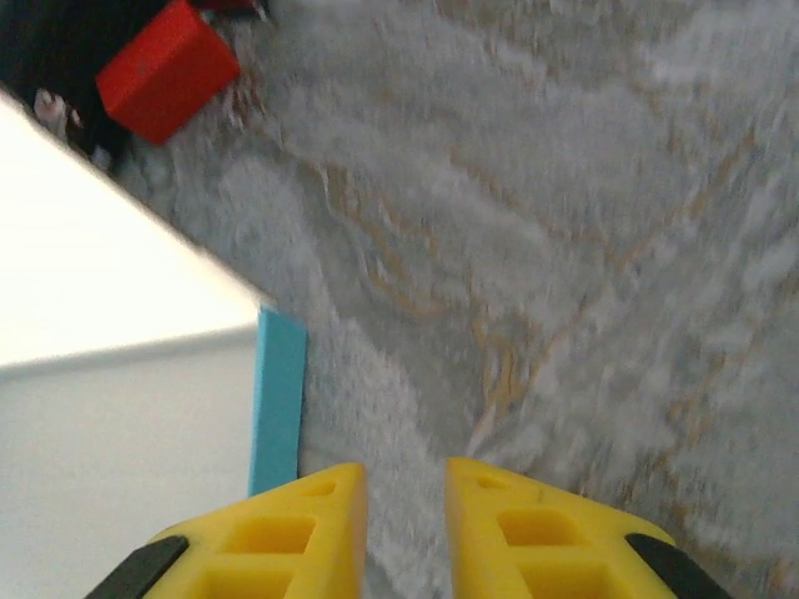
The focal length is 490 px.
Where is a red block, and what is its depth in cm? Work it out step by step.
Position in the image: (165, 75)
Endpoints: (117, 121), (212, 31)
Apparent size = sqrt((212 - 117)^2 + (121 - 31)^2) = 131 px
Real size: about 6.2 cm
Distance = focal length * real size / apparent size = 490 * 6.2 / 131 = 23.2 cm
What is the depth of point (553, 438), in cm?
14.0
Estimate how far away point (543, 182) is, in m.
0.163
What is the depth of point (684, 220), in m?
0.142
